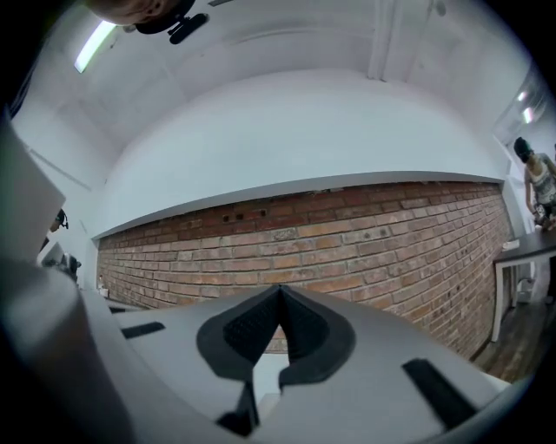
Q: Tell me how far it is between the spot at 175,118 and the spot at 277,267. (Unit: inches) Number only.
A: 74.9
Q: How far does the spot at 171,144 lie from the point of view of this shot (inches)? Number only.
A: 31.4
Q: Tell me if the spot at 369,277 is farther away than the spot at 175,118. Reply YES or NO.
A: NO
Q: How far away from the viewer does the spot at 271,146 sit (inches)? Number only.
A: 22.6
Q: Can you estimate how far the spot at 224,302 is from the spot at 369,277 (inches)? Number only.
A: 23.4
